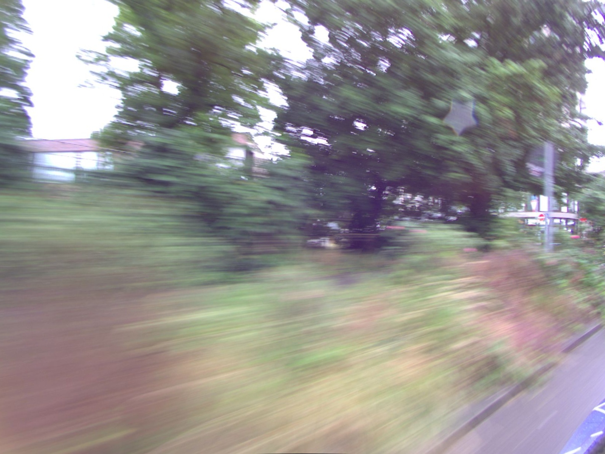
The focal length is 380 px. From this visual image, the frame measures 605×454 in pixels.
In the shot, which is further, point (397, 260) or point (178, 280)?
point (178, 280)

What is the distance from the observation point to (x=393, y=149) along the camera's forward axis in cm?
818

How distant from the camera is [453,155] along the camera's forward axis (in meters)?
7.32

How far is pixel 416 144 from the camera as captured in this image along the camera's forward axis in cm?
805

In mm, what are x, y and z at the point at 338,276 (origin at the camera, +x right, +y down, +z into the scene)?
(692, 910, 7210)

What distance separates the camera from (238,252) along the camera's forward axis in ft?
23.0

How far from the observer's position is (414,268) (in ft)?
18.3

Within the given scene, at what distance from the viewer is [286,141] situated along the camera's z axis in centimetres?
920

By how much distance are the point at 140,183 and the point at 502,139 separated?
800cm

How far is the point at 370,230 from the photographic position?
10962mm

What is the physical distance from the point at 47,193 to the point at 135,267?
5.33 ft

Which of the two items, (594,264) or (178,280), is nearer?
(178,280)

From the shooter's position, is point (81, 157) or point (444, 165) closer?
point (81, 157)

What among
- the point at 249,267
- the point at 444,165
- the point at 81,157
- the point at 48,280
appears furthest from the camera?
the point at 444,165

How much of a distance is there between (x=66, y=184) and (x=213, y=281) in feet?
8.74

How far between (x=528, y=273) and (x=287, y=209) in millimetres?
4169

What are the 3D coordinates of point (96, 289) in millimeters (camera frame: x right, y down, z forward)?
(-3036, 883, 5578)

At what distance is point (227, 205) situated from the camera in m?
6.75

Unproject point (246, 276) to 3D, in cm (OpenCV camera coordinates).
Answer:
(-102, 87, 685)

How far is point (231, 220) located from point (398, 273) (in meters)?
3.12

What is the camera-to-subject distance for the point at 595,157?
10251 mm

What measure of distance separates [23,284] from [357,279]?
17.0 feet

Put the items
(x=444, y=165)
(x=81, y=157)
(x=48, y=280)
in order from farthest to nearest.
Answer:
1. (x=444, y=165)
2. (x=81, y=157)
3. (x=48, y=280)
